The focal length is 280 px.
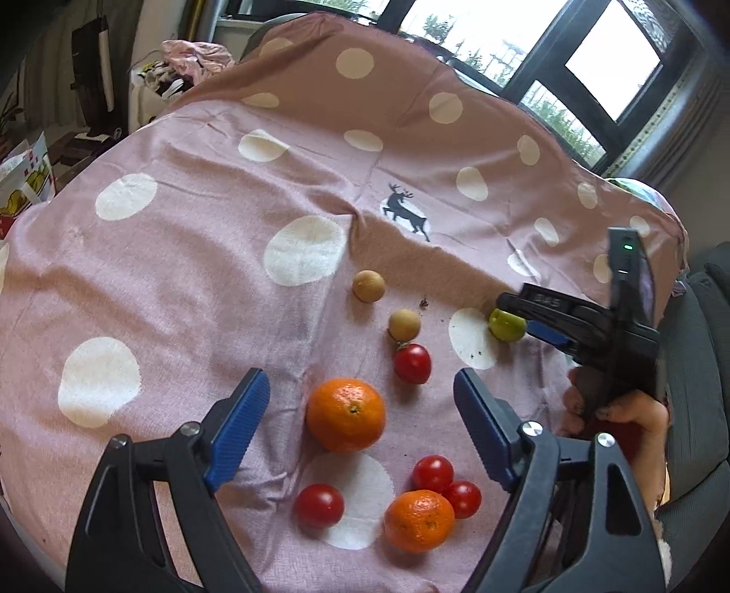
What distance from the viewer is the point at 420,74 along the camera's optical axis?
0.383m

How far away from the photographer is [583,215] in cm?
47.6

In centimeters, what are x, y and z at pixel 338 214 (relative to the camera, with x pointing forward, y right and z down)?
(24.1, -2.4, -7.5)

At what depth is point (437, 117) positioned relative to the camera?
1.389 ft

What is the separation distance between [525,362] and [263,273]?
274 millimetres

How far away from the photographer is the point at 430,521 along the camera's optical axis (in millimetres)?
115

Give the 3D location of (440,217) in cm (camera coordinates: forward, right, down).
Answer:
(35.8, 10.0, -10.9)

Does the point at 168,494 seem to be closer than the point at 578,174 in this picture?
Yes

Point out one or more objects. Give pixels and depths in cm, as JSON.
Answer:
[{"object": "smaller orange", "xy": [419, 520], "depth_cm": 11.5}, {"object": "larger orange", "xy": [346, 413], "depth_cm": 13.5}, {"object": "pink spotted cloth", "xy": [182, 273], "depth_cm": 17.4}, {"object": "tomato", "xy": [411, 364], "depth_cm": 19.3}, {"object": "green fruit", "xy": [502, 327], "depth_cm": 26.1}]

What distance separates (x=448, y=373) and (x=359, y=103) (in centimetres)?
45.5

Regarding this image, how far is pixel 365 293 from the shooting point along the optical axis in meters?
0.221

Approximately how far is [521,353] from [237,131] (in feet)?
1.444

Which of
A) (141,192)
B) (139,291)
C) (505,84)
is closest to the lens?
(139,291)

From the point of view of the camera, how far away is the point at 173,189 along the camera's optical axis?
0.206m

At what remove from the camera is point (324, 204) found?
0.250 m

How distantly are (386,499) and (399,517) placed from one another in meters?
0.028

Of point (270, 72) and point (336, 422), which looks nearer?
point (336, 422)

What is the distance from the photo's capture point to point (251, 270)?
0.638 ft
